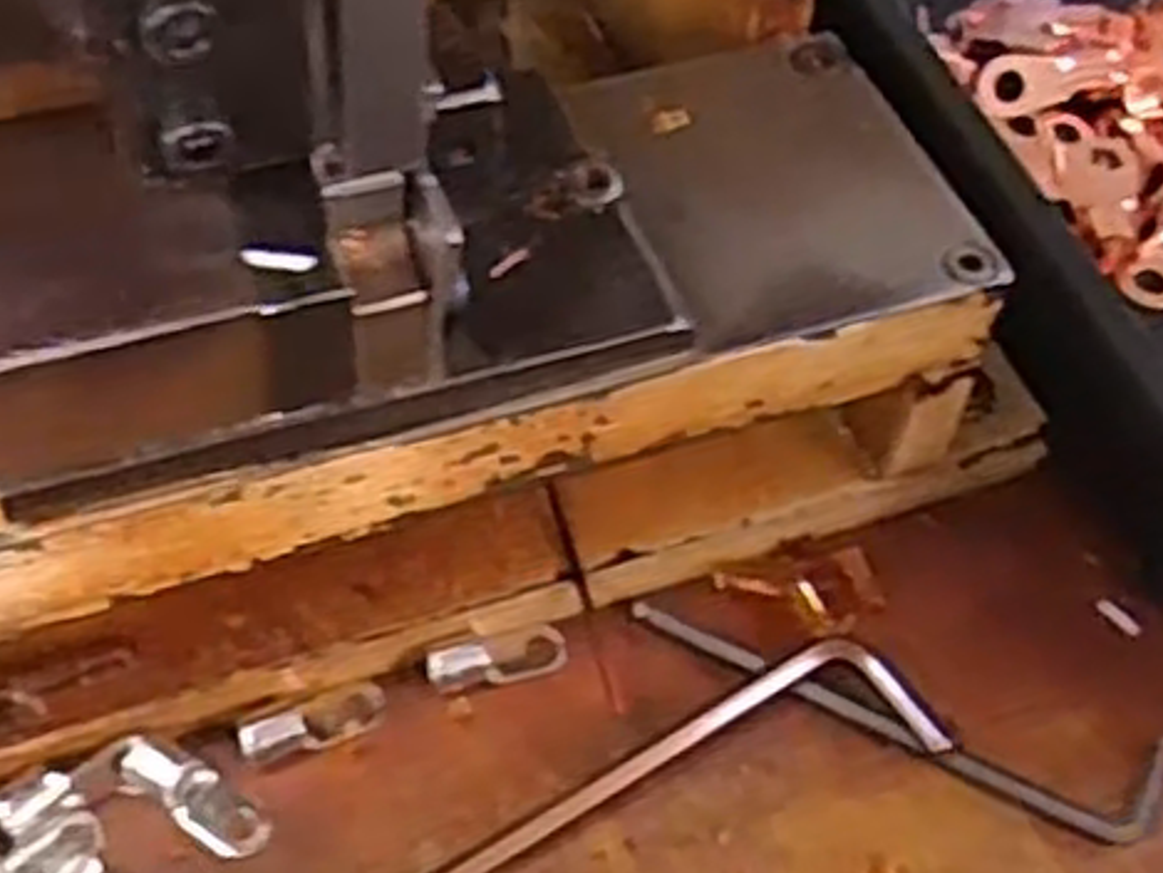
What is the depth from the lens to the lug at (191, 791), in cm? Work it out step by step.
Opposite edges: (118, 748), (264, 847)
Actual span across the view ≈ 3.7 cm
Span in pixels = √((264 − 118)² + (847 − 748)²) = 176 px
Focal length ≈ 1600 px
Distance = focal length × actual span ÷ span in pixels = 1600 × 3.7 ÷ 176 = 33.6 cm
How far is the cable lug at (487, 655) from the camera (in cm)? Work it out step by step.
Opposite edges: (423, 671), (566, 647)
Actual span across the view ≈ 3.3 cm
Span in pixels = √((566 − 423)² + (671 − 647)²) = 145 px
Distance = focal length × actual span ÷ span in pixels = 1600 × 3.3 ÷ 145 = 36.4 cm
